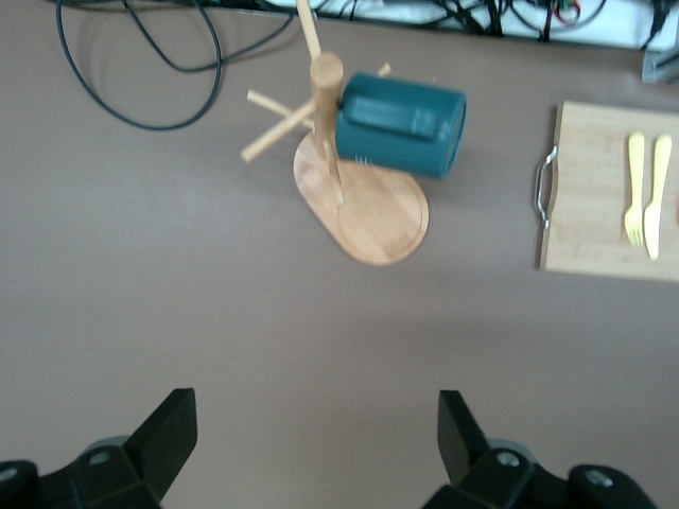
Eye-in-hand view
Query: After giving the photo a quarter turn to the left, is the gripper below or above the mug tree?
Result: Below.
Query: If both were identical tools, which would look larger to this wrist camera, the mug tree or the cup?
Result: The cup.
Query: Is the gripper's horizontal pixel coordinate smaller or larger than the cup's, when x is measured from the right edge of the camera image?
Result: Larger.
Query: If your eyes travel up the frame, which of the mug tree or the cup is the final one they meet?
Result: The cup.
